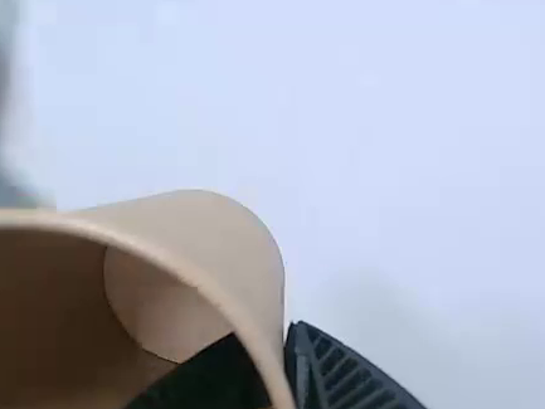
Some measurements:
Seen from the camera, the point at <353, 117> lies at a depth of 14.4 inches.
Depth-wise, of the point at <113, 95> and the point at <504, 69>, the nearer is the point at <504, 69>.
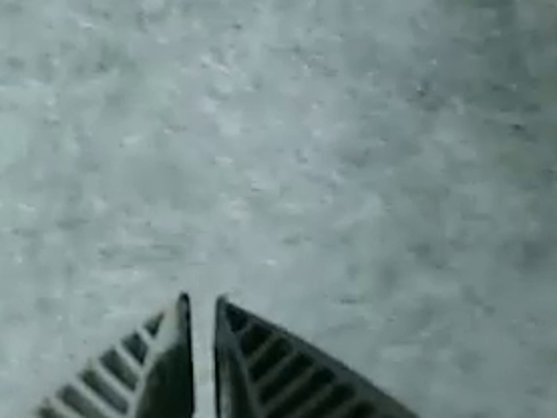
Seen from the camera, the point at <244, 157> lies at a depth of 10.8 inches.
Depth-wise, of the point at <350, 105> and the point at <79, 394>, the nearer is the point at <79, 394>.
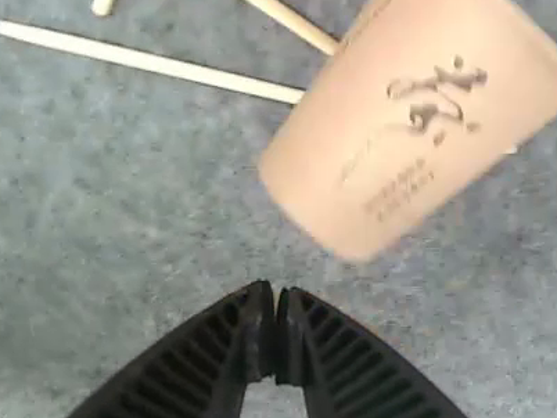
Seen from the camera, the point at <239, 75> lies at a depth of 9.2 inches.
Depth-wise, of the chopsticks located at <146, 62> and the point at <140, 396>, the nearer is the point at <140, 396>.
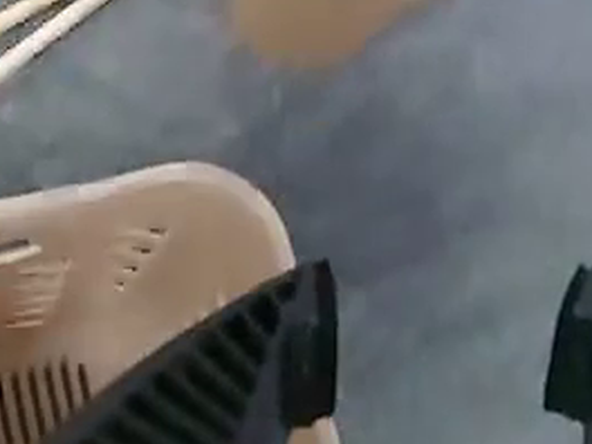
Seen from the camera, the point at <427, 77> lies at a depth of 14.1 inches.
